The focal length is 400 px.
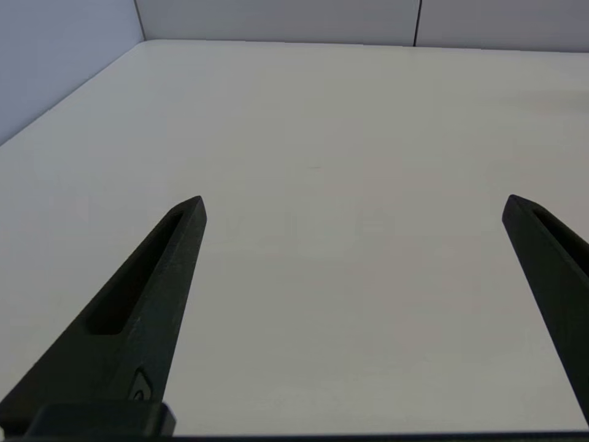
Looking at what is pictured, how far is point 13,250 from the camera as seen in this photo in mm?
269

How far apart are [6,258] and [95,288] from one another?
0.07 metres

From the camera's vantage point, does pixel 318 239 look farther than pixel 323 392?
Yes

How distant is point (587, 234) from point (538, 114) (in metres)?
0.19

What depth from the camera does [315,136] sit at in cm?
37.0

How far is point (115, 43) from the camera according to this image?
1.788 ft

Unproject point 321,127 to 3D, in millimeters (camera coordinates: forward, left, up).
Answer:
(383, -27, 90)

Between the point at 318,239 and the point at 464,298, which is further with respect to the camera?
the point at 318,239

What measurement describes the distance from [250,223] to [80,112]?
265 mm

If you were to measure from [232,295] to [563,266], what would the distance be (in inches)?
6.97

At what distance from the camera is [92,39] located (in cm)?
49.8

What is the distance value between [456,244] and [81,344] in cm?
23.2

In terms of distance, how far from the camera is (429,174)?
31.7 centimetres

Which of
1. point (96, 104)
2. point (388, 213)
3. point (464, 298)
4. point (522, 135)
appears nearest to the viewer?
point (464, 298)

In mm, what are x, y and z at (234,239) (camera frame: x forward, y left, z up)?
(266, 39, -12)

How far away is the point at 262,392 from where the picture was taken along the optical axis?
0.18 meters

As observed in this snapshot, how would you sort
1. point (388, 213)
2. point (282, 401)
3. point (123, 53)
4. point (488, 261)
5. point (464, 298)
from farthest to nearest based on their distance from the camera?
point (123, 53) → point (388, 213) → point (488, 261) → point (464, 298) → point (282, 401)

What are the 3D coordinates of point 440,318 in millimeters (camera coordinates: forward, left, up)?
(210, -80, -53)

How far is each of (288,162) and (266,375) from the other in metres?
0.19

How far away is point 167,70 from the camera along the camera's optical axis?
1.685 ft

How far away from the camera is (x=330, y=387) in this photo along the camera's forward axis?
184 mm

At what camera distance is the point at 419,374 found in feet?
0.61

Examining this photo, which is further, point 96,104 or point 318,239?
point 96,104
